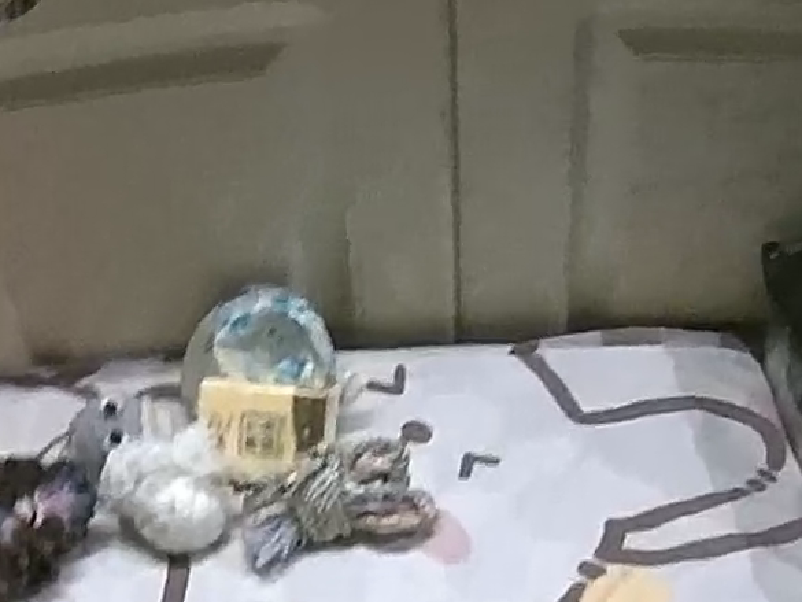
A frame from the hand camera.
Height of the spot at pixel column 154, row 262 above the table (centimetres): 8
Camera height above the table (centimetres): 39
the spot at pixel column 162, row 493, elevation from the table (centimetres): 3
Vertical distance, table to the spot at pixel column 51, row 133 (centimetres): 17
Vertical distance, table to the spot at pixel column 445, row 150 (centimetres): 14
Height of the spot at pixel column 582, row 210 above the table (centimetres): 9
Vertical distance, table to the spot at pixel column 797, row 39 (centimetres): 20
